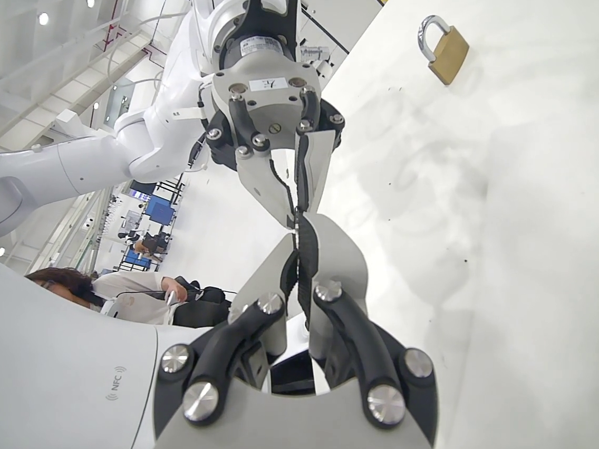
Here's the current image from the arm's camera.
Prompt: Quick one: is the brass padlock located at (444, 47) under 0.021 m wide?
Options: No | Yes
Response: No

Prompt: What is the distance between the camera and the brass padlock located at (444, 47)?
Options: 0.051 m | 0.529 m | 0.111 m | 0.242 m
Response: 0.242 m

